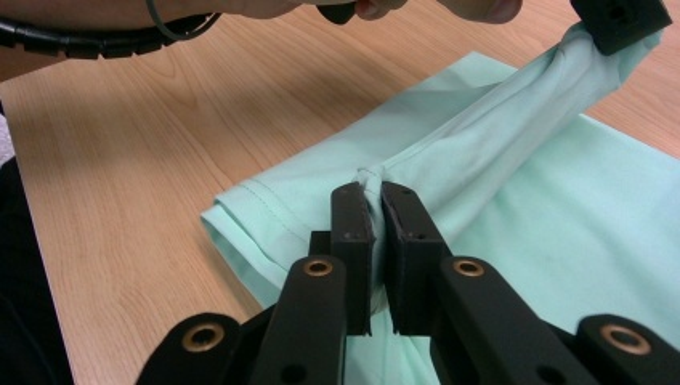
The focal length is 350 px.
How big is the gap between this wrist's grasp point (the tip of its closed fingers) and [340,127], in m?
0.106

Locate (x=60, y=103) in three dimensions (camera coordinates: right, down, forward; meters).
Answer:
(-0.183, -0.058, 0.227)

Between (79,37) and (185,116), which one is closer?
(79,37)

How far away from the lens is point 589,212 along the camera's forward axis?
0.536 ft

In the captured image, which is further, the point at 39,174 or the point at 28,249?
the point at 28,249

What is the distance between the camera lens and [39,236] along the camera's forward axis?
6.64 inches

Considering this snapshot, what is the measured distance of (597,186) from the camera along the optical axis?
17.2 cm

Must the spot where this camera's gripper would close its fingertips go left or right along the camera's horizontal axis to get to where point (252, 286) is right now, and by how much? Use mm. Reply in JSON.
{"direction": "left", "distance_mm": 45}

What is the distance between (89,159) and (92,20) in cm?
8.4

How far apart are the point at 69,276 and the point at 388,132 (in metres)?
0.172

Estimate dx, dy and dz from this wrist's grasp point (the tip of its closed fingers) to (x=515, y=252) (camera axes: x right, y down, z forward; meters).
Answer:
(0.069, 0.020, 0.040)

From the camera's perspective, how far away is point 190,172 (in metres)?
0.191

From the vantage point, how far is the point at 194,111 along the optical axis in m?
0.221

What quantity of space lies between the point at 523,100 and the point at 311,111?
12.2cm

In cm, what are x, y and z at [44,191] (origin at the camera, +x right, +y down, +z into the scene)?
(-15.8, 0.0, 18.5)

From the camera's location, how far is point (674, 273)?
0.146 metres

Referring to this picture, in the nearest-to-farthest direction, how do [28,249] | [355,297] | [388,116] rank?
[355,297]
[388,116]
[28,249]

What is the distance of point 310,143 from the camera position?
0.658 ft

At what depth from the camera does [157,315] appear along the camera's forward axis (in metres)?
0.144

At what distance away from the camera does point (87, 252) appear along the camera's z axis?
0.162 meters

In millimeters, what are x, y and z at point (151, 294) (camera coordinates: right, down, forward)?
(-81, 44, 150)

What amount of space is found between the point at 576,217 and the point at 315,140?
0.138 m

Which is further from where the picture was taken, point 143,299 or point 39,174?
point 39,174

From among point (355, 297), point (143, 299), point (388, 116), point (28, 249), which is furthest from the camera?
point (28, 249)

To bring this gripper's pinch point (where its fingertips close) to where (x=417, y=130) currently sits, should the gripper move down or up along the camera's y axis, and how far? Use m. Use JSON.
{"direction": "up", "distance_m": 0.042}

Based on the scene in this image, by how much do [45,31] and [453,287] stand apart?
0.603 feet

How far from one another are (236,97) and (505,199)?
0.173 m
